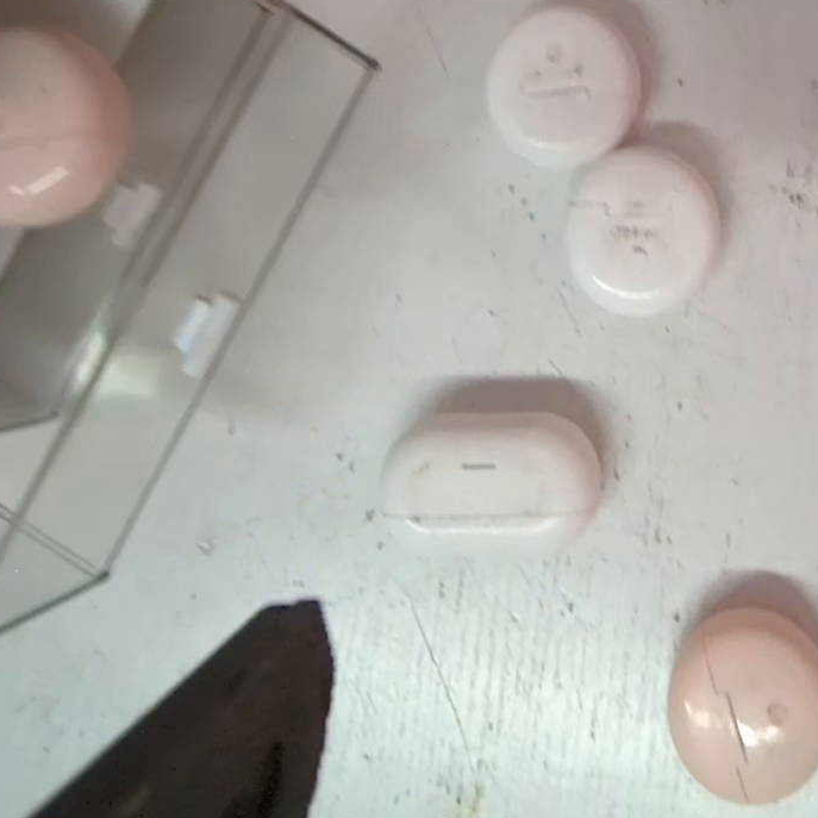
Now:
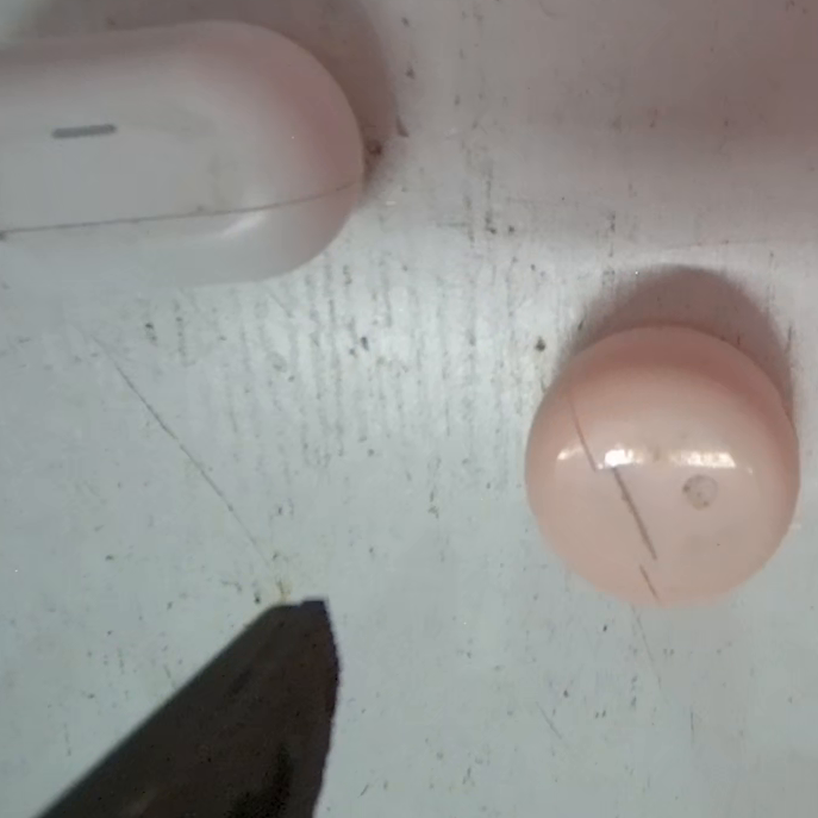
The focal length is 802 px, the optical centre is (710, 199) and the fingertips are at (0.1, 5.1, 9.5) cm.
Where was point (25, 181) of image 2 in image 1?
[440, 490]
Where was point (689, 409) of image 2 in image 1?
[772, 658]
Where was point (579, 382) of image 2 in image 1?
[707, 636]
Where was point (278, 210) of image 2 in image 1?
[565, 517]
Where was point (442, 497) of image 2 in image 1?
[599, 723]
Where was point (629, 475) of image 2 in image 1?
[735, 697]
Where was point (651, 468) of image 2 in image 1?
[749, 694]
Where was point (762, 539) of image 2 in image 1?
[813, 753]
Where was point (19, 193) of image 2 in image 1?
[434, 496]
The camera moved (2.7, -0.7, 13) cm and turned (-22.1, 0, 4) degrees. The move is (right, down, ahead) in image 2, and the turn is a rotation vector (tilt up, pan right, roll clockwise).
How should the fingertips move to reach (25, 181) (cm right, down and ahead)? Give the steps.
Same point in image 1: (440, 490)
Lens distortion: small
Without the rotation = (440, 490) rotated by (22.1, 0, -4) degrees = (466, 186)
Parallax in x = 466 − 25 = 441 px
Pixels from centre = 466 − 710 = -244 px
Depth = (focal length × move right − pixels from centre × move ahead) / parallax = (802 × 2.7 − (-244) × 13) / 441 = (2165.4 − (-3172)) / 441 = 5337.4 / 441 = 12.1 cm
Right of the camera = (x − centre x) × depth / focal length = (25 − 710) × 12.1 / 802 = -10.3 cm
Down from the camera = (y − centre y) × depth / focal length = (181 − 199) × 12.1 / 802 = -0.3 cm
From the fingertips = (right, down, depth) − fingertips = (-10.3, -0.3, 12.1) − (0.1, 5.1, 9.5) = (-10.4, -5.4, 2.6) cm
Between the fingers? no
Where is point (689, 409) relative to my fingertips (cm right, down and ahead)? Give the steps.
Same point in image 1: (772, 658)
Lens distortion: small, but non-square pixels can throw off triangulation
Depth by eye ≈ 13.7 cm
Right of the camera ≈ -0.4 cm
Down from the camera ≈ 3.3 cm
From the fingertips = (right, down, depth) − fingertips = (-0.4, 3.3, 13.7) − (0.1, 5.1, 9.5) = (-0.5, -1.8, 4.2) cm
Between the fingers? no
